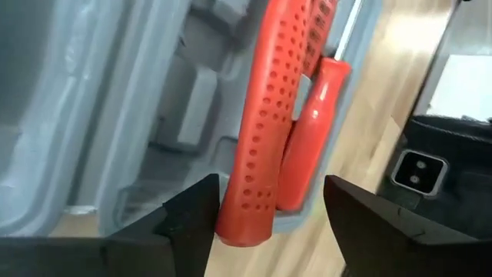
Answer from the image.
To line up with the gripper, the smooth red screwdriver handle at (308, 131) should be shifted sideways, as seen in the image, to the left.
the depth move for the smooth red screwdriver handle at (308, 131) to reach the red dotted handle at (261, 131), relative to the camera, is closer
